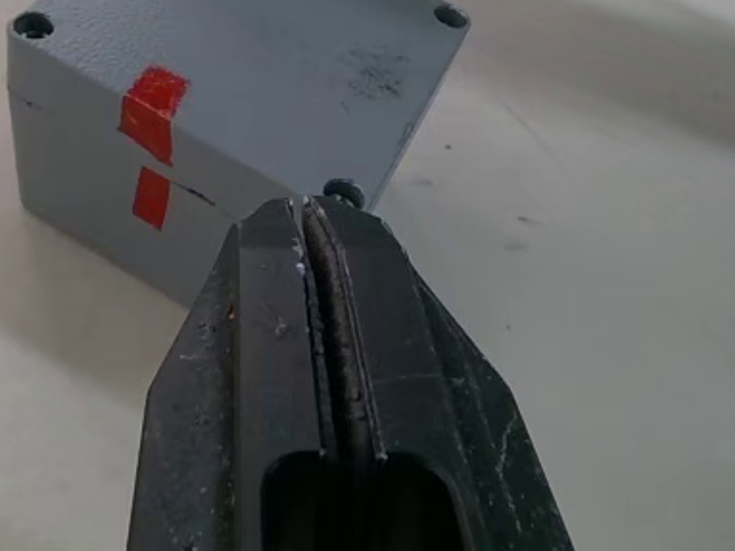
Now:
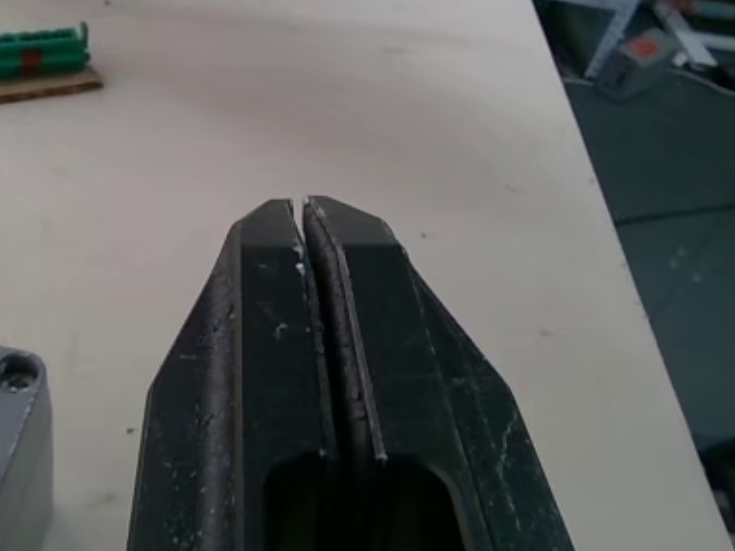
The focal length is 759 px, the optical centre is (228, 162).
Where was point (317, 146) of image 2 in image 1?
[631, 0]
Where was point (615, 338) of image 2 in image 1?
out of view
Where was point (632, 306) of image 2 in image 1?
out of view
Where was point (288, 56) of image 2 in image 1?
out of view
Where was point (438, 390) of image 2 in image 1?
on the gripper
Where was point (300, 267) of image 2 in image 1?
on the gripper
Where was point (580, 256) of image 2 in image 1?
out of view
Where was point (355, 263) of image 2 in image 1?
on the gripper
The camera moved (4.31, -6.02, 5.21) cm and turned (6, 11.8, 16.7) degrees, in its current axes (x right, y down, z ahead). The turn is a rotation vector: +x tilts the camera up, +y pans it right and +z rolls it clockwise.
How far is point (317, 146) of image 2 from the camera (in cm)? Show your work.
In image 1: (631, 0)
Lens distortion: small
Corrected for the turn = (631, 0) rotated by (-6, -11.8, -16.7) degrees = (399, 13)
Shift in y = 13 - 146 = -133 px
Pixels from centre = 13 - 162 = -149 px
Depth = (focal length * move down - pixels from centre * move ahead) / shift = (759 * (-6.02) - (-149) * 5.21) / (-133) = (-4569.18 - (-776.29)) / (-133) = -3792.89 / (-133) = 28.5 cm
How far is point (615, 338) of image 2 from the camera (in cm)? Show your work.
In image 1: out of view, so can't triangulate
Estimated depth: about 22.8 cm
